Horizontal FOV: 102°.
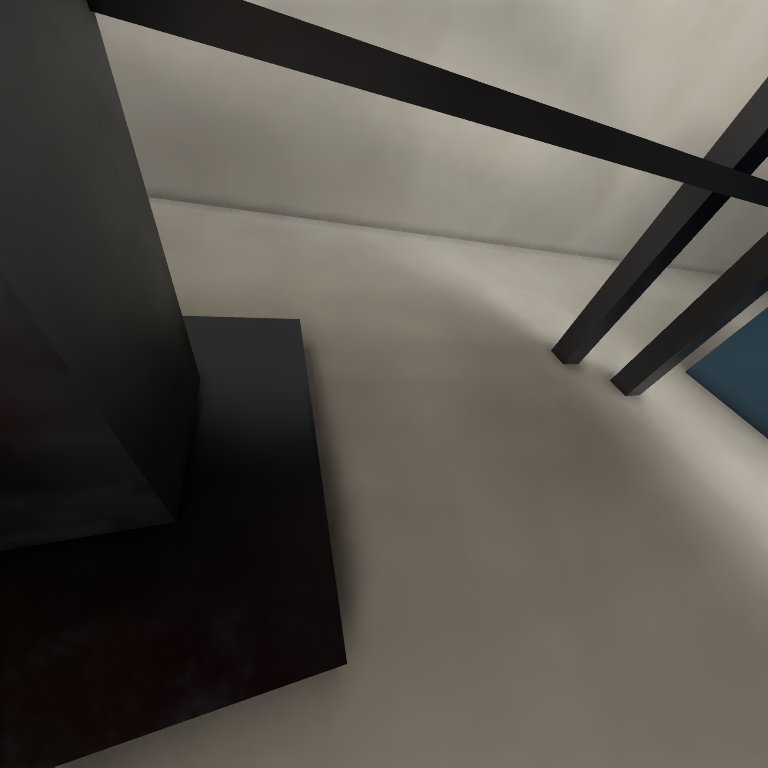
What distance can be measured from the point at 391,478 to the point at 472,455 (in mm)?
174

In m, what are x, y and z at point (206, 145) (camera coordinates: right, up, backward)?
(-0.566, 0.760, -0.977)

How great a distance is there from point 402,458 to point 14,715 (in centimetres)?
46.4

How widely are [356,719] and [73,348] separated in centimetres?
42.6

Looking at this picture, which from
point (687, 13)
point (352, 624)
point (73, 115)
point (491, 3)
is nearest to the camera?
point (73, 115)

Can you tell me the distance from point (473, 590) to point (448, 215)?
1.39 m

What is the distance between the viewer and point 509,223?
144.8cm

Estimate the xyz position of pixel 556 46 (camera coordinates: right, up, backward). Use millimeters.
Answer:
(574, 1122, -1019)

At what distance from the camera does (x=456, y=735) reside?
327 millimetres

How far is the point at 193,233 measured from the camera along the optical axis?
3.064 feet

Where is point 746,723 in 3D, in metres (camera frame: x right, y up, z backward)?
(0.463, -0.433, -0.391)

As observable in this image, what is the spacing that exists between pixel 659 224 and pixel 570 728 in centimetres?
87.8

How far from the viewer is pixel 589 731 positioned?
353 mm

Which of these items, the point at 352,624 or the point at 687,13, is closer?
the point at 352,624

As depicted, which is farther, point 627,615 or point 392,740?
point 627,615

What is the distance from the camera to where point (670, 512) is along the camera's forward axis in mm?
599

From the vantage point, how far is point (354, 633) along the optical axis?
36.7cm

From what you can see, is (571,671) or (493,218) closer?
(571,671)

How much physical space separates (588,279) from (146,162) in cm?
180.1

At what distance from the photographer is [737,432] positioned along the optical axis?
842mm

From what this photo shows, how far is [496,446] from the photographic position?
61.7cm

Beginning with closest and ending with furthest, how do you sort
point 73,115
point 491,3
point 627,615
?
point 73,115, point 627,615, point 491,3

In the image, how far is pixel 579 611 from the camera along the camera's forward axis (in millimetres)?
439
